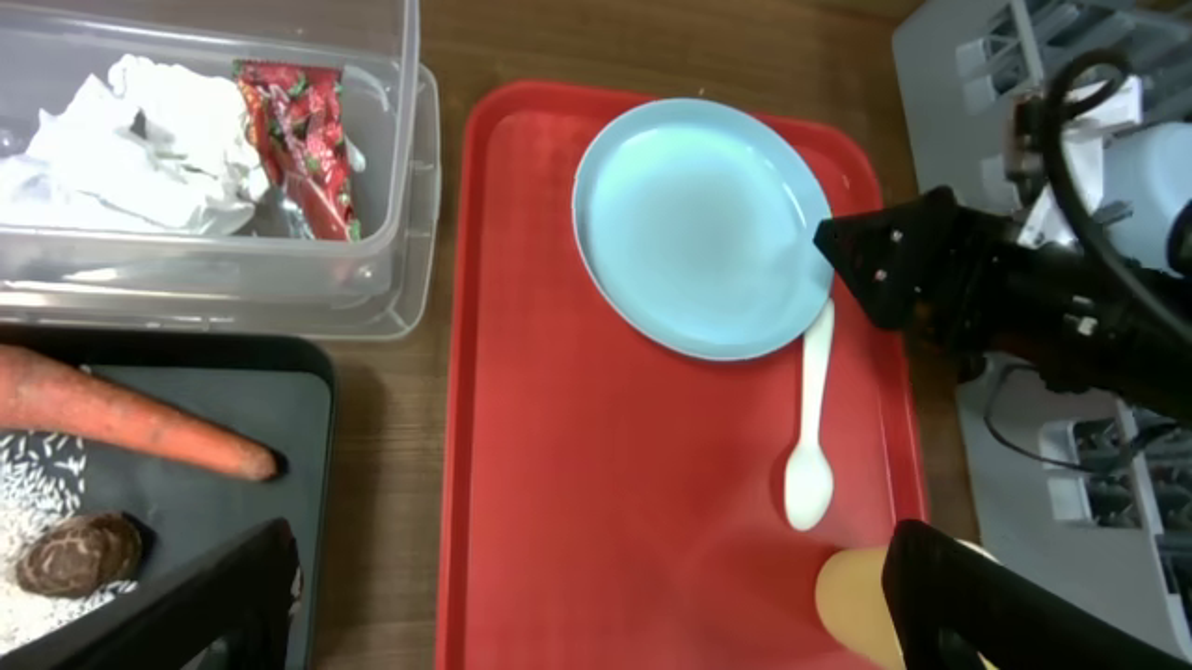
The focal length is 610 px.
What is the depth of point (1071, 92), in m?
0.28
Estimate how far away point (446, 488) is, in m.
0.32
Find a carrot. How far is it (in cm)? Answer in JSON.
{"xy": [56, 399], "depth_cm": 27.4}
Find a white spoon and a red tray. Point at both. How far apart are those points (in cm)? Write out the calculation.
White spoon: pixel (809, 484), depth ≈ 37.2 cm
Red tray: pixel (626, 564), depth ≈ 34.3 cm
Difference in the image plane ≈ 12.1 cm
Depth difference = 37.2 − 34.3 = 2.9 cm
Distance = √(difference in the image plane² + depth difference²) = √(12.1² + 2.9²) = 12.4 cm
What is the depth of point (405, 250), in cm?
36.0
